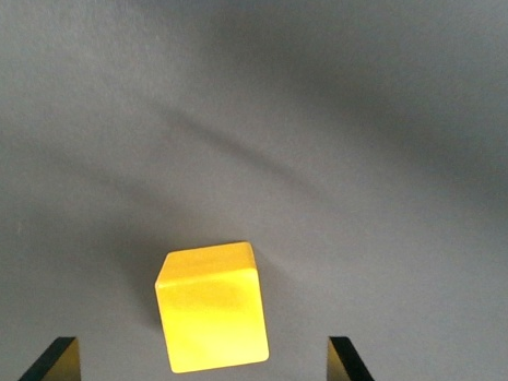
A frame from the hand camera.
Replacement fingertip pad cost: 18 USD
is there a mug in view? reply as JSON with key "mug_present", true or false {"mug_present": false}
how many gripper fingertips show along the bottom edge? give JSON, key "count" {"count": 2}
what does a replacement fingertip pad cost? A replacement fingertip pad costs 18 USD.
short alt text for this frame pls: Yellow cube on a grey surface
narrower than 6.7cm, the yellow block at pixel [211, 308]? Yes
